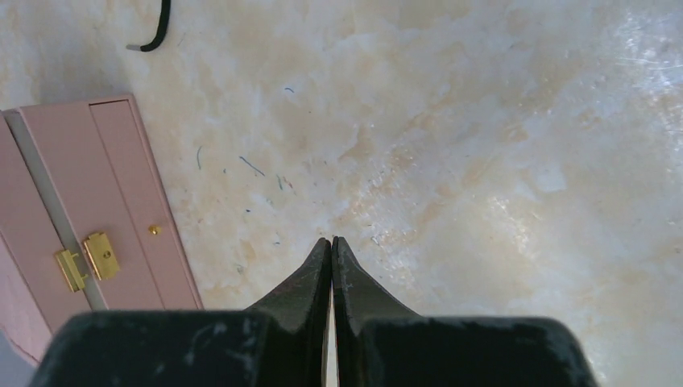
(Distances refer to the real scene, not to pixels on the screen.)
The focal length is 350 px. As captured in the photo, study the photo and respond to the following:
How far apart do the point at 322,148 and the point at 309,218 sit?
53 mm

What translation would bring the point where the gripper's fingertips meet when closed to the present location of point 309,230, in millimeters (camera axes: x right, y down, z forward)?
(-19, 4, 99)

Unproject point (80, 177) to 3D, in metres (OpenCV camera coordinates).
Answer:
(-0.192, -0.013, 0.253)

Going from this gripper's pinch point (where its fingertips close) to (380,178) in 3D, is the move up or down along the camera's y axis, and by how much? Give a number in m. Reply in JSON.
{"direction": "up", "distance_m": 0.031}

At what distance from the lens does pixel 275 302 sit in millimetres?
79

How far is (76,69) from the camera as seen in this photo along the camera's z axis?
0.312m

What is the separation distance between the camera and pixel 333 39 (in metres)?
0.191

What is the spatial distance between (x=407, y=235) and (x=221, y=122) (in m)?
0.154

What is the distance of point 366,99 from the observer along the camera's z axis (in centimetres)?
19.5

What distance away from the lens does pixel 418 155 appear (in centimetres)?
19.2

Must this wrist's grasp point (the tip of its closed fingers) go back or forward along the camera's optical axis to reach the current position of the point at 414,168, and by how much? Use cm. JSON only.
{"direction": "forward", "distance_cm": 4.6}

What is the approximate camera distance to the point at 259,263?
0.287m

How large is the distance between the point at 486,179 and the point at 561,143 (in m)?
0.037

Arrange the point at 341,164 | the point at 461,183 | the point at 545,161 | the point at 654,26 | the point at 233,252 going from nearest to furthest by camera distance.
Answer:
the point at 654,26 < the point at 545,161 < the point at 461,183 < the point at 341,164 < the point at 233,252

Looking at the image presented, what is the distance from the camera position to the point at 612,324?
175 millimetres

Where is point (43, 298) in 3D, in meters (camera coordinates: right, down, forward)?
(-0.205, 0.071, 0.237)

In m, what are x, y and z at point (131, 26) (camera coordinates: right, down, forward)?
(-0.159, -0.128, 0.260)

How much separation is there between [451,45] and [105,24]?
0.886 ft

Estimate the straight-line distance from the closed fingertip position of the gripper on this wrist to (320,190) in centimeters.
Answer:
8.6

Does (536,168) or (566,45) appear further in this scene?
(536,168)

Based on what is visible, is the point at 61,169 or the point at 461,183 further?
the point at 61,169

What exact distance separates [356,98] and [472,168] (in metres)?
0.074

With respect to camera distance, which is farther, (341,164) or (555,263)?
(341,164)

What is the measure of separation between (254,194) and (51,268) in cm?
14.7

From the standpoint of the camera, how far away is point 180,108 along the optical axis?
0.266 m

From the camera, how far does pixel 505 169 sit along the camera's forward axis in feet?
0.567

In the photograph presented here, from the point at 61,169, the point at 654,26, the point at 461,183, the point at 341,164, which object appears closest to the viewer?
the point at 654,26
